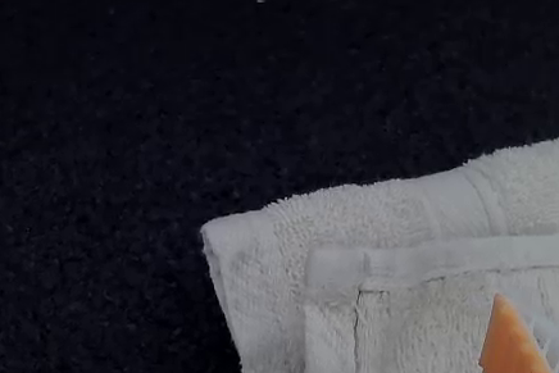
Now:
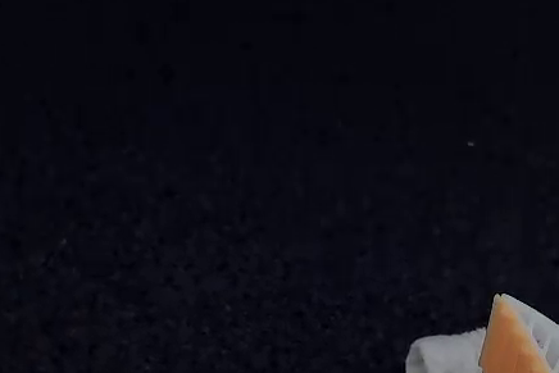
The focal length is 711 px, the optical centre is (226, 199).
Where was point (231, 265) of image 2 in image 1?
[9, 182]
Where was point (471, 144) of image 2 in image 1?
[260, 2]
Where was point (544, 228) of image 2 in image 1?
[359, 77]
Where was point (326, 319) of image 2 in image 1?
[114, 220]
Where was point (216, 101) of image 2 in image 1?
out of view
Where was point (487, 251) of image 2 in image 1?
[292, 112]
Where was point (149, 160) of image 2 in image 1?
out of view
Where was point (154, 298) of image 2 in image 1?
out of view
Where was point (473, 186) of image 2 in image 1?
[267, 45]
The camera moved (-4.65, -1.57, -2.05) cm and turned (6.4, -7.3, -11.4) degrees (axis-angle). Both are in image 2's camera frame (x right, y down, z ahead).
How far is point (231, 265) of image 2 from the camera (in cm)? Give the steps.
Match in image 1: (9, 182)
Lens distortion: too large to triangulate
Estimated depth: about 26.2 cm
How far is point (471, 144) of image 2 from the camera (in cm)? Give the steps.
Match in image 1: (260, 2)
Lens distortion: too large to triangulate
Estimated depth: about 28.9 cm
